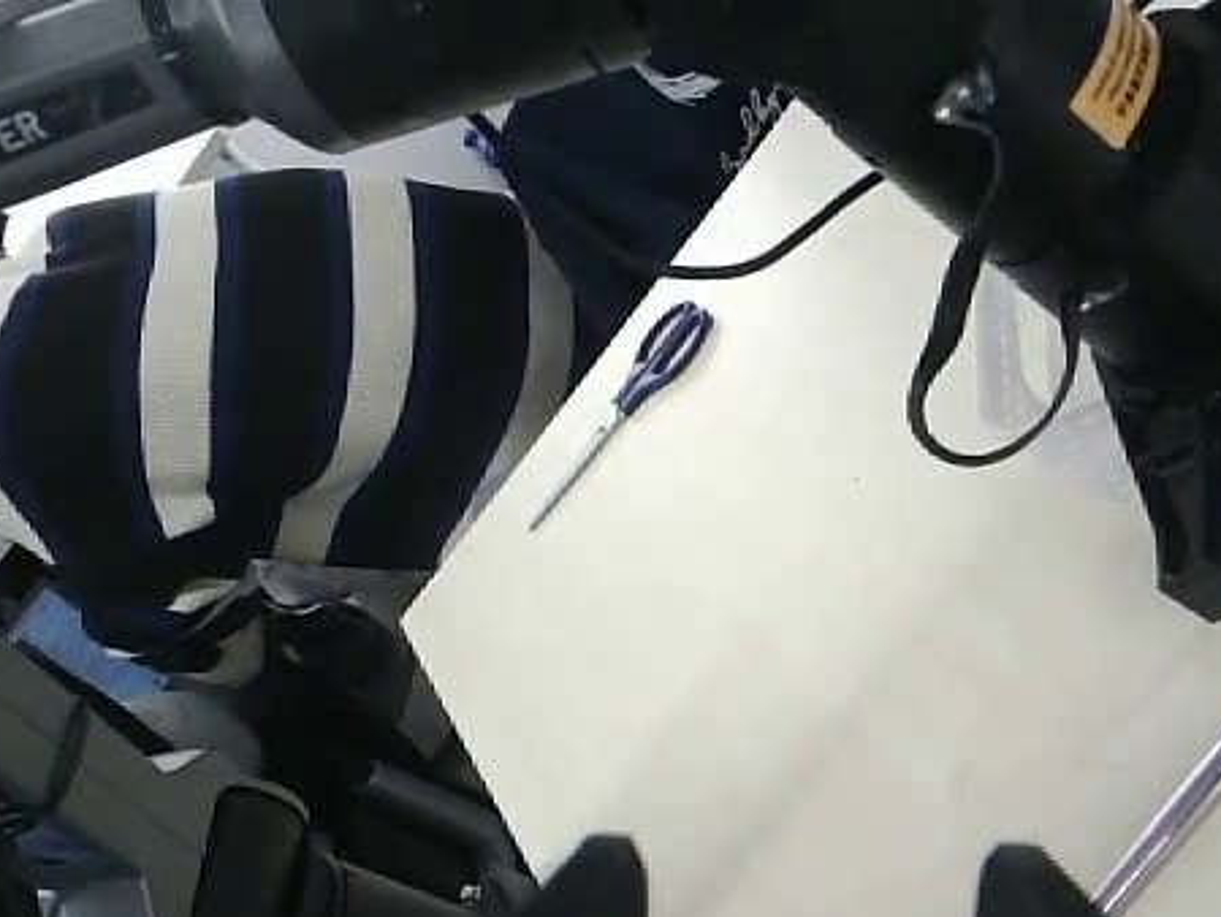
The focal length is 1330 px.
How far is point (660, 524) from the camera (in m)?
0.73
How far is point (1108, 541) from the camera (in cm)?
50.2
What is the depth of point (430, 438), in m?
1.21
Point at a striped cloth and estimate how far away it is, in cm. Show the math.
Position in the image: (218, 378)
Opposite edges: (188, 188), (299, 559)
Apparent size = √((299 − 188)² + (559 − 188)²) = 387 px
Physical size ≈ 35.2 cm
Distance = focal length × physical size / apparent size = 1330 × 35.2 / 387 = 121.0 cm
